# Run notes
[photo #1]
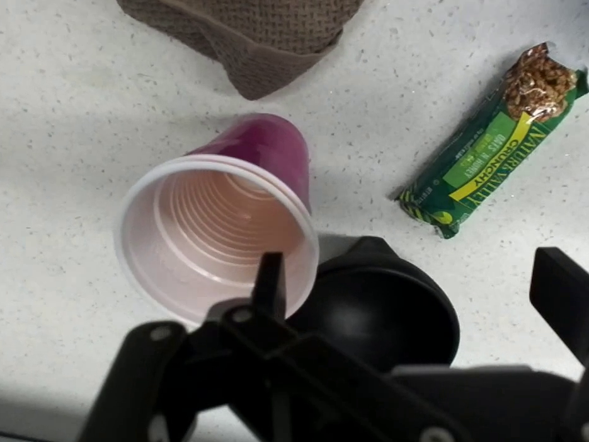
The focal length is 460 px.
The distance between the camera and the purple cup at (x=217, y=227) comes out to 258 mm.
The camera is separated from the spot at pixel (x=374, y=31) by 274 mm.
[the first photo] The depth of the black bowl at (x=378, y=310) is 338 mm.
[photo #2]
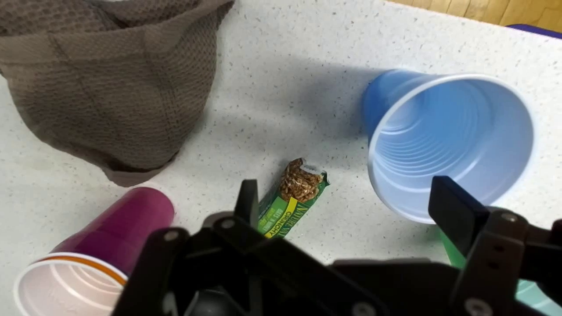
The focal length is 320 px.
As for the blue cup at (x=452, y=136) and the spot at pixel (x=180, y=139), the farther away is the spot at pixel (x=180, y=139).
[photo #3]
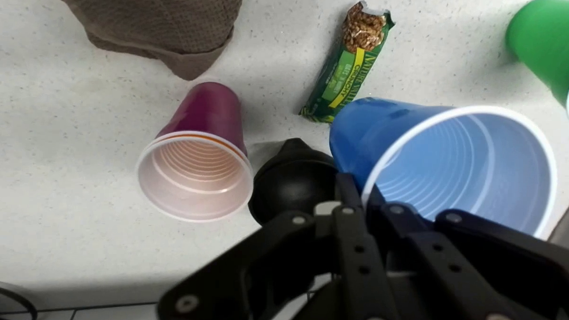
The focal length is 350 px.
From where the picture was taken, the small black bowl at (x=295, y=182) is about 416 mm away.
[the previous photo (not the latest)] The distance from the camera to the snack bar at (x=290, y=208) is 319 mm.
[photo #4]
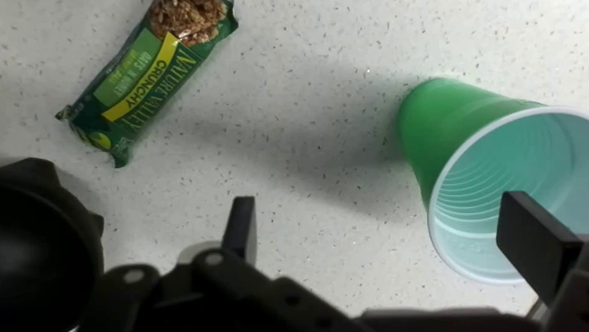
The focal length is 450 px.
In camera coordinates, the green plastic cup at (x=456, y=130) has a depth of 219 mm.
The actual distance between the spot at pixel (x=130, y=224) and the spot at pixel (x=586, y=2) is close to 345 mm.
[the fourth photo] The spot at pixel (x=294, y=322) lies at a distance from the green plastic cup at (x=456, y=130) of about 160 mm.
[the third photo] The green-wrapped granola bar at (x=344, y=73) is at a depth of 336 mm.
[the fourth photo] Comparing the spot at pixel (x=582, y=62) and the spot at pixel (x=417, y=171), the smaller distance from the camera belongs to the spot at pixel (x=417, y=171).
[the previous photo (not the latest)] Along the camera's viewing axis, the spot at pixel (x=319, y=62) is 357 mm out.
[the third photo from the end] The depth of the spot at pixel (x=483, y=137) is 213 mm.
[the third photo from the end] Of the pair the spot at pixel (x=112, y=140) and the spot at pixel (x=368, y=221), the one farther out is the spot at pixel (x=368, y=221).
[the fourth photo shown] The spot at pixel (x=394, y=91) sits 308 mm from the camera.
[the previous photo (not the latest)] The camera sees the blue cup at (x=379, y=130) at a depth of 160 mm.
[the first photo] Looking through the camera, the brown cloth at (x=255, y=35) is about 241 mm away.
